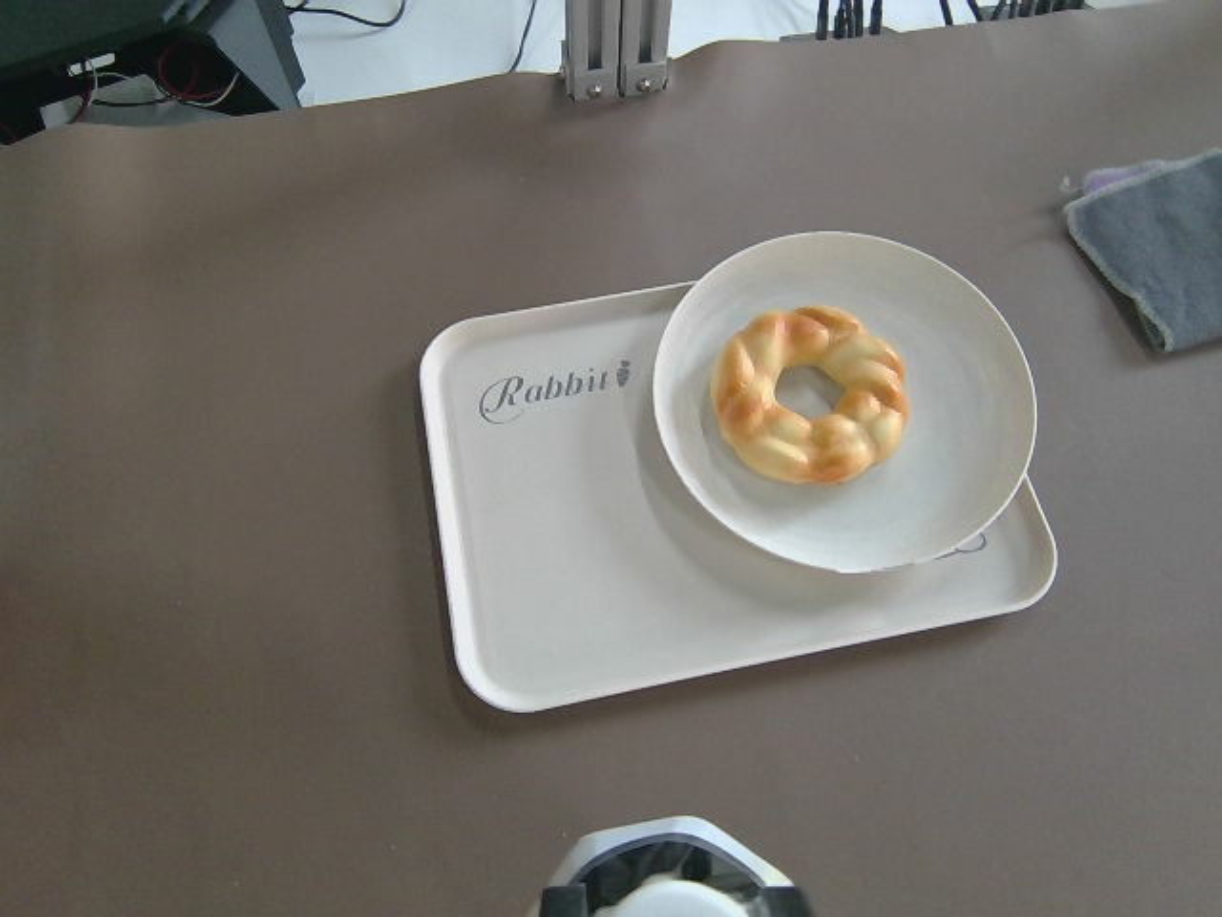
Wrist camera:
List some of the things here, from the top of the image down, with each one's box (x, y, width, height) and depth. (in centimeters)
gray cloth: [1065, 149, 157, 203]; 54.4 cm
white round plate: [653, 233, 384, 340]; 47.2 cm
white rectangular tray: [420, 285, 636, 428]; 45.4 cm
braided bread ring: [710, 306, 201, 177]; 45.4 cm

